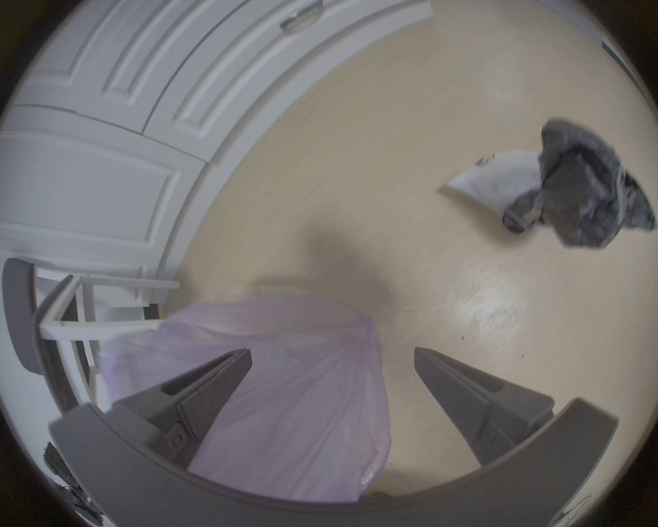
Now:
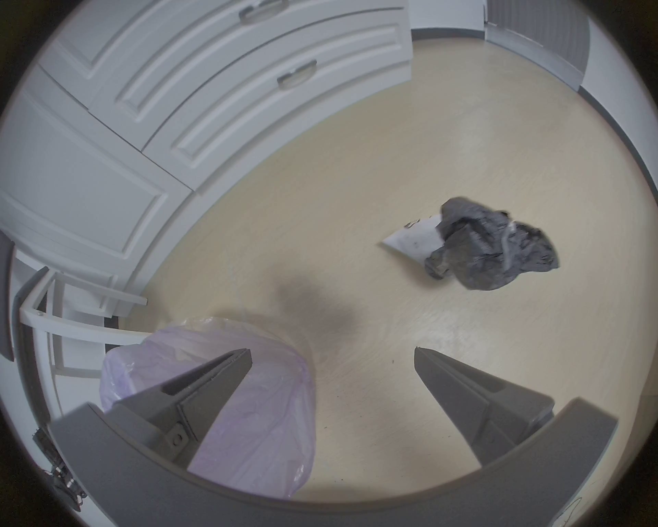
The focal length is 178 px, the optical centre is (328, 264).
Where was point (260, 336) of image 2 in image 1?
[300, 311]
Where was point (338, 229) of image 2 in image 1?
[385, 175]
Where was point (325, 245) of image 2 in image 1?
[370, 195]
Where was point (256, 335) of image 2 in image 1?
[295, 310]
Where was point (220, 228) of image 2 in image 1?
[243, 196]
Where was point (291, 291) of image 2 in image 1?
[333, 256]
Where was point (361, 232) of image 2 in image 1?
[414, 176]
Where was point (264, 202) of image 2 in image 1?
[287, 157]
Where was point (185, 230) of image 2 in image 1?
[208, 206]
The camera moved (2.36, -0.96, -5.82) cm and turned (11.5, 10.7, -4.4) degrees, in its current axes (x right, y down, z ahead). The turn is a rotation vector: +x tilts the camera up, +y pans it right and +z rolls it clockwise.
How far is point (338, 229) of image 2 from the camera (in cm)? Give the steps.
In image 1: (385, 175)
Lens distortion: too large to triangulate
Estimated depth: about 32.4 cm
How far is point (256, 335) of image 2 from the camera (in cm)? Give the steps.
In image 1: (295, 310)
Lens distortion: too large to triangulate
Estimated depth: about 31.1 cm
